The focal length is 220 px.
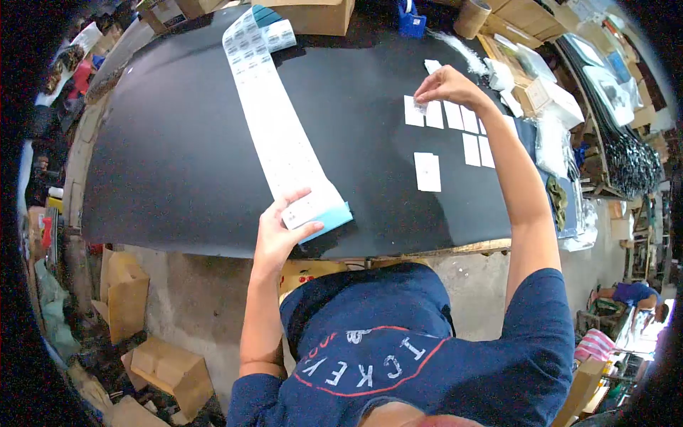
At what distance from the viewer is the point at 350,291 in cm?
40.5

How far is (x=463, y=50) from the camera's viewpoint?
42.8 centimetres

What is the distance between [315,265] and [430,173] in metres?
0.29

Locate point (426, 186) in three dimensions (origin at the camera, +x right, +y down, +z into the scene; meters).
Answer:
(0.133, -0.045, 0.384)

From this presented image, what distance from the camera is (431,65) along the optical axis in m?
0.42

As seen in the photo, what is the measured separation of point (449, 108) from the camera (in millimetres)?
415

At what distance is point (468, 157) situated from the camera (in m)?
0.40

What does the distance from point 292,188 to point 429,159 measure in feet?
0.84

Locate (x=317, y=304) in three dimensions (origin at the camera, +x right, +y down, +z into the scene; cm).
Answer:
(-7.2, 18.3, 39.6)

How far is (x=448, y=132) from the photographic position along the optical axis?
0.41m

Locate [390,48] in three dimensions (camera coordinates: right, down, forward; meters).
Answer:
(0.091, -0.401, 0.425)

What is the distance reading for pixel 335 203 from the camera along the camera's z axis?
0.34 m

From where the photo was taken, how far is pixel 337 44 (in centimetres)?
41.8

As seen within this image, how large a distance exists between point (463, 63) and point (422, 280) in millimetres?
567

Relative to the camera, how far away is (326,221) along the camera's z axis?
335 millimetres
